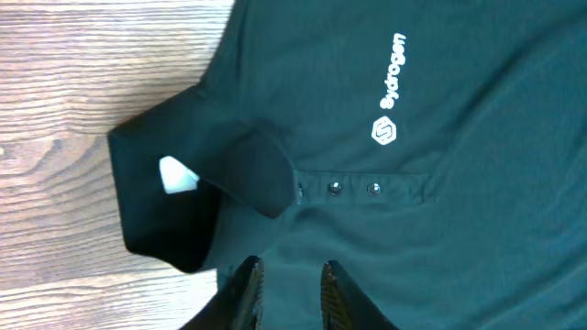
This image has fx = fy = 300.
Say someone nudges the logo at (383, 126) straight away from the middle of the picture. Would it slide left or right? -> right
If this photo were printed on thin paper and viewed from the printed side, on which side would the fabric at (415, 96) be: right or left? -> right
